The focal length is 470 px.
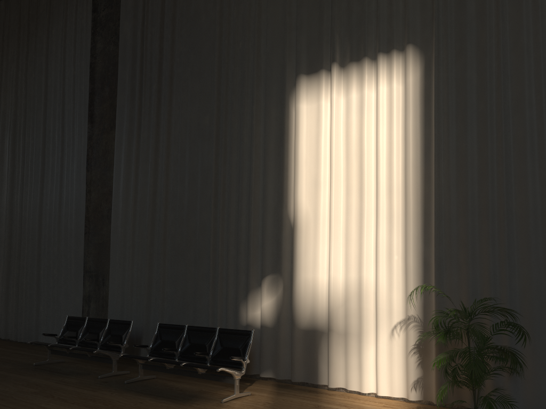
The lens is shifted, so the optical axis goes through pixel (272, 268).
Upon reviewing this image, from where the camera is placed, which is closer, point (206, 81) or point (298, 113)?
point (298, 113)

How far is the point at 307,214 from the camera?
6585mm

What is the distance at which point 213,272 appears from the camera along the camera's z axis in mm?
7483

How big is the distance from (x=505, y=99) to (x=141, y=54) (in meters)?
6.50

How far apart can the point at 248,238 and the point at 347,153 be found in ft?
6.33

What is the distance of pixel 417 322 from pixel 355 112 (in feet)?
9.41

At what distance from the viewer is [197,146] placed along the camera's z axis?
25.8 feet

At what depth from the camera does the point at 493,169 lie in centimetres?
521

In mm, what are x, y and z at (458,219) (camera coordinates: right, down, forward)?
(2149, -559, 5435)

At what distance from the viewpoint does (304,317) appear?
6516 millimetres

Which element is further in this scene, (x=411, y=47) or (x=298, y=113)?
(x=298, y=113)

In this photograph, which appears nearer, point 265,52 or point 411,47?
point 411,47

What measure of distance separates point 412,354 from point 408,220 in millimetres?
1623

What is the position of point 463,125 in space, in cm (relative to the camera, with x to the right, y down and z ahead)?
(220, -165, 543)

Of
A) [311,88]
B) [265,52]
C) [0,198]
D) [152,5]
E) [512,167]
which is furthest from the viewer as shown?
[0,198]

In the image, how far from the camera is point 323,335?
636cm

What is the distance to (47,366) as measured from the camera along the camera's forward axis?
789 cm

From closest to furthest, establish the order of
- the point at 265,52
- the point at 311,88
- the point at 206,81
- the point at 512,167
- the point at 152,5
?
the point at 512,167, the point at 311,88, the point at 265,52, the point at 206,81, the point at 152,5

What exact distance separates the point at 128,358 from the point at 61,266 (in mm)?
2758

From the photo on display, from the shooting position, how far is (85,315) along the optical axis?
9.65m

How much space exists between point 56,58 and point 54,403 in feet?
27.2

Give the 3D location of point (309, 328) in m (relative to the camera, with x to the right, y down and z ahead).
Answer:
(0.50, 0.84, 6.46)

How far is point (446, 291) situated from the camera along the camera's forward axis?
5.48 meters
